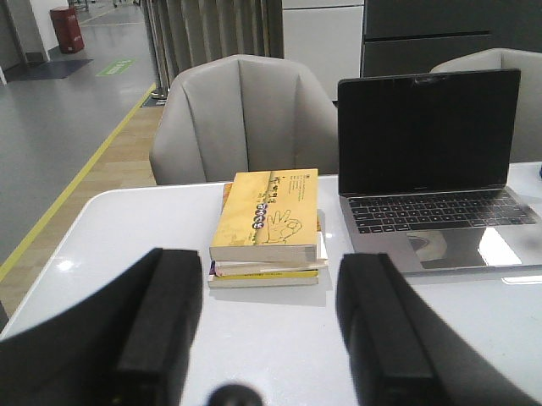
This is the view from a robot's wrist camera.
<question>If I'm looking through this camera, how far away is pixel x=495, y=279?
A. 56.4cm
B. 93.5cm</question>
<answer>A</answer>
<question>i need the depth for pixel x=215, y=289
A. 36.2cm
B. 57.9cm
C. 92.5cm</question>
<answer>B</answer>
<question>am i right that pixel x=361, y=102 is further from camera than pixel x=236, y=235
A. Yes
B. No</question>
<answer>A</answer>
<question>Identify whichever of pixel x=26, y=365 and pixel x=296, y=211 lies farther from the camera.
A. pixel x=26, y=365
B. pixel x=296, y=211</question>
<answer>B</answer>
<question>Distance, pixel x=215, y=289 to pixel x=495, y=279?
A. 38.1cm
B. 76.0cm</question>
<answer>A</answer>
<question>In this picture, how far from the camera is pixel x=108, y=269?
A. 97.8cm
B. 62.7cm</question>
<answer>B</answer>
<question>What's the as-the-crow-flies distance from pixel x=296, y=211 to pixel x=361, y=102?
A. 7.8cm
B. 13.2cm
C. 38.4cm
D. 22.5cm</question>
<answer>D</answer>
